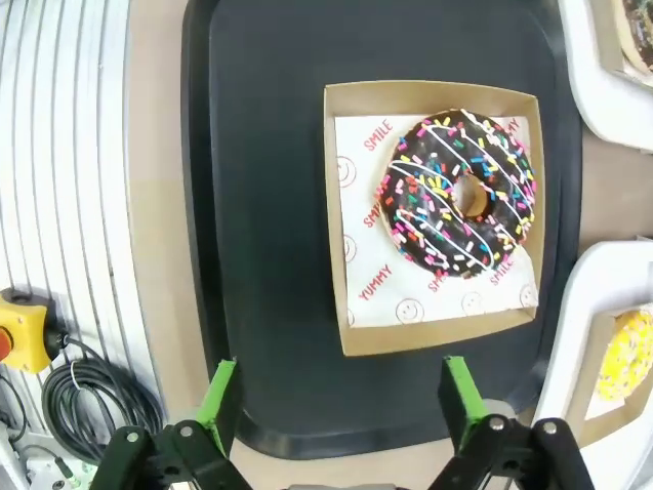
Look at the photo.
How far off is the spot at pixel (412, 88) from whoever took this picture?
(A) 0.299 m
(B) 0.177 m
B
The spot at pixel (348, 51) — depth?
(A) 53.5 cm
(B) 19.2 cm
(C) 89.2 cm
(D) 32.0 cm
B
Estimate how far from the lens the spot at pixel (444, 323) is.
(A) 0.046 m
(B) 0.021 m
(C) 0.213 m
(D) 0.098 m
C
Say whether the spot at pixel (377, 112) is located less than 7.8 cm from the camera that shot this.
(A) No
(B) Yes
A
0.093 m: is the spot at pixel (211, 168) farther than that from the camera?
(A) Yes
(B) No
A
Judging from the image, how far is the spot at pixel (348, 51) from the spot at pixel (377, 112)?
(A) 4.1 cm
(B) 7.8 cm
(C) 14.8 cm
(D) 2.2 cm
A
